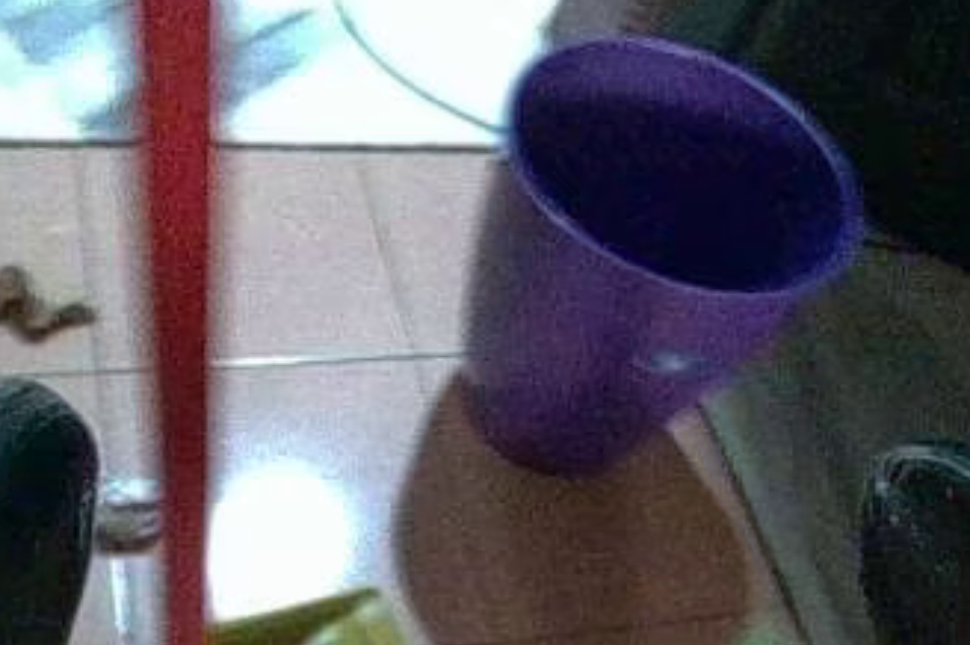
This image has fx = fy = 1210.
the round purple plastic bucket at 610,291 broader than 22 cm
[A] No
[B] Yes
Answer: B
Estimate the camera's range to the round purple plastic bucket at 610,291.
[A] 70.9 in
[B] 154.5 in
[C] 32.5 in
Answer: C
